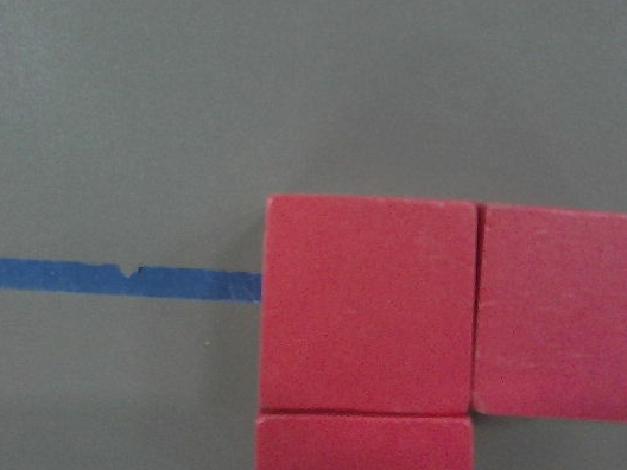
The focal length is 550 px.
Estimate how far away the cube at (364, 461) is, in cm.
13.3
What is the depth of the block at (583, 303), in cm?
13.4
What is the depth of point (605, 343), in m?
0.135
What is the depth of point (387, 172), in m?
0.179
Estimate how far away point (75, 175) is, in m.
0.177
